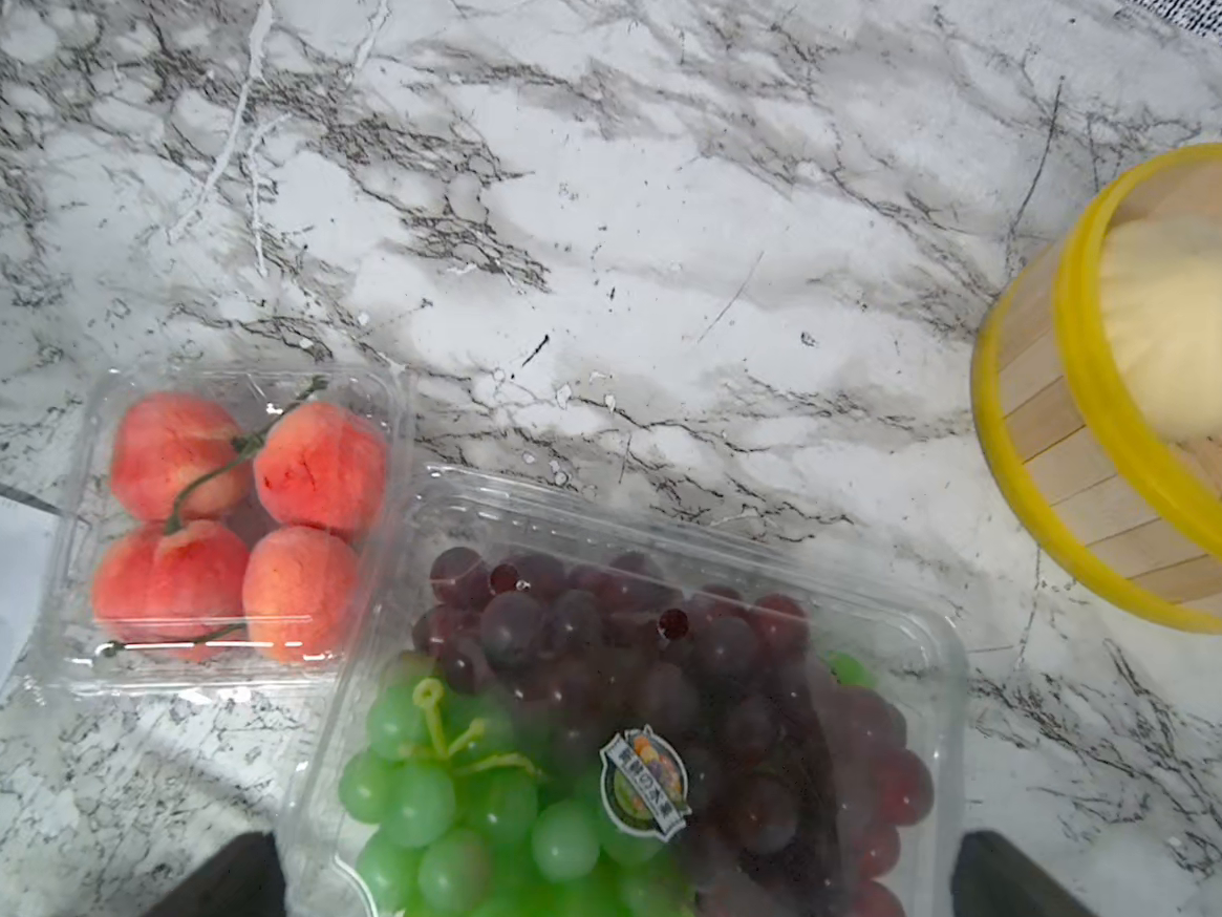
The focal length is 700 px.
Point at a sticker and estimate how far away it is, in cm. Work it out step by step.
Position in the image: (644, 781)
Opposite edges: (600, 787), (687, 782)
Span in pixels = √((687 − 600)² + (787 − 782)²) = 87 px
Real span ≈ 2.1 cm
Depth = focal length × real span / span in pixels = 700 × 2.1 / 87 = 16.9 cm
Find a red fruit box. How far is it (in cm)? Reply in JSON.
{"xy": [239, 470], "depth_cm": 23.1}
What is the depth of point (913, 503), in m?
0.29
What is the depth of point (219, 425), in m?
0.23
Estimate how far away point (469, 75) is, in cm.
33.8
